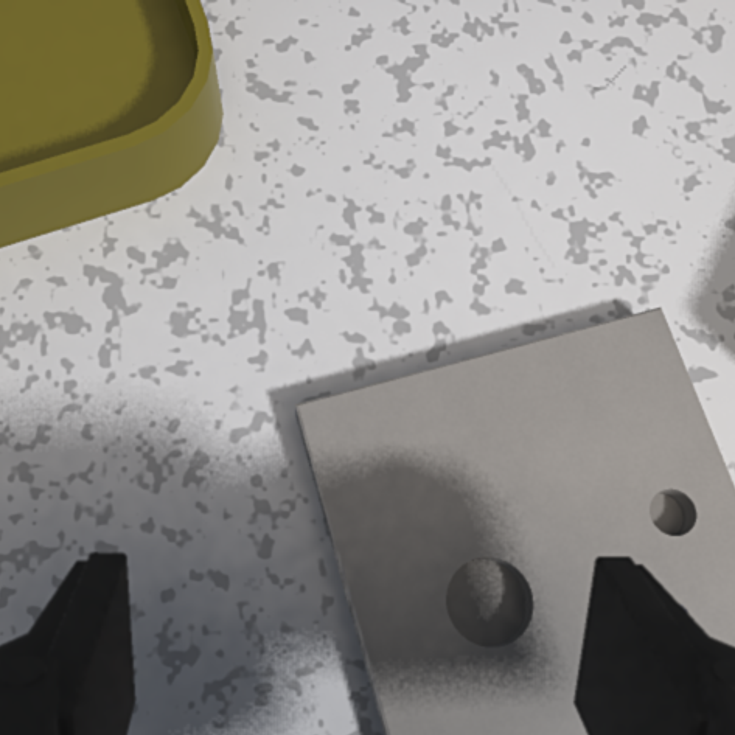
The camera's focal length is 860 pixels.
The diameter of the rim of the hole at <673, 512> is 0.3 inches.
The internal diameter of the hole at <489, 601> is 0.6 inches.
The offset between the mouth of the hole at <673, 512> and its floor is 0.2 inches.
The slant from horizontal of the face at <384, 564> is 0°.
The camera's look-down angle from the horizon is 73°.
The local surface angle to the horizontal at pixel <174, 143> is 90°.
